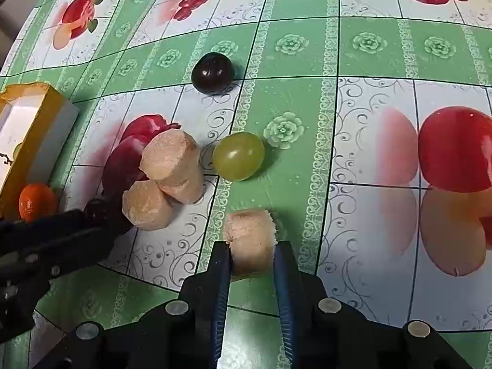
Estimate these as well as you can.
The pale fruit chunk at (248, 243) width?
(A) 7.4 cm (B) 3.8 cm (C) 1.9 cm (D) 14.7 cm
C
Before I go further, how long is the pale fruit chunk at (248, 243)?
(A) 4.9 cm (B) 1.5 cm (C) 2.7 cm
C
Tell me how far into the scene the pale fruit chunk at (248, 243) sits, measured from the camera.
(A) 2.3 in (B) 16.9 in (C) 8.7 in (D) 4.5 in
D
